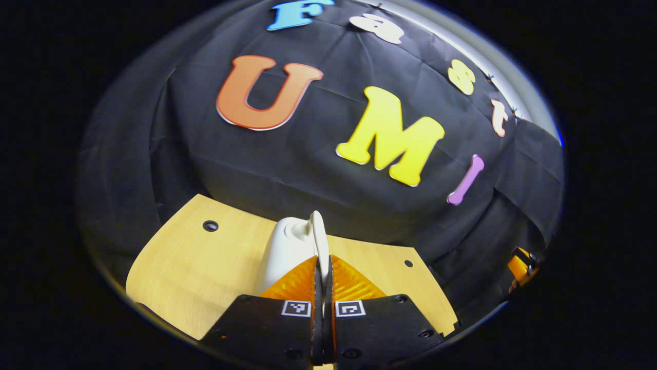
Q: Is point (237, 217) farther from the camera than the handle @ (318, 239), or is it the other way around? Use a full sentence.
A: Comparing how far point (237, 217) and the handle @ (318, 239) are from the camera, the farther is point (237, 217).
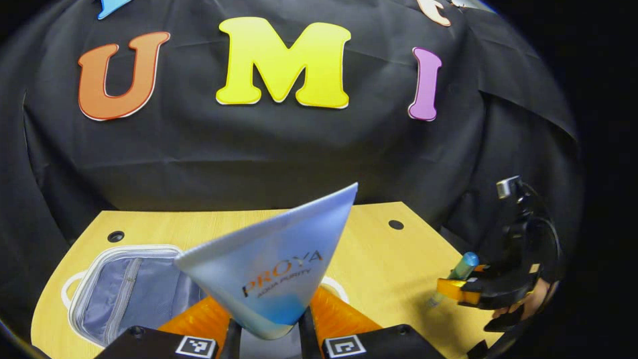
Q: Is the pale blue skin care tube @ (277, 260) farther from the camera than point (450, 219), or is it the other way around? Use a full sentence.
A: Comparing how far the pale blue skin care tube @ (277, 260) and point (450, 219) are from the camera, the farther is point (450, 219).
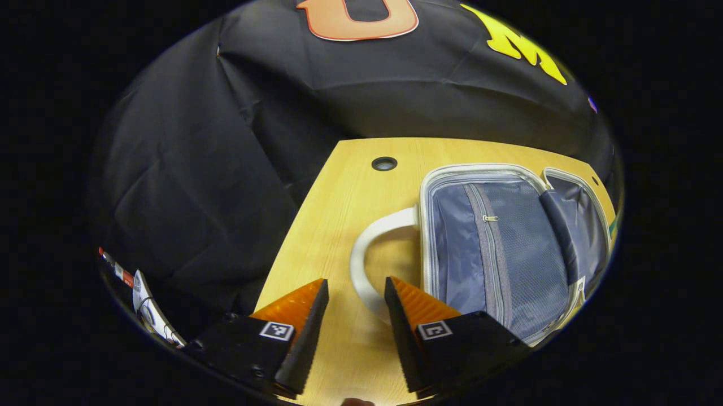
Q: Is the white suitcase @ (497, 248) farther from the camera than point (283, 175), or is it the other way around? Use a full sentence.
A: Comparing how far the white suitcase @ (497, 248) and point (283, 175) are from the camera, the farther is point (283, 175).
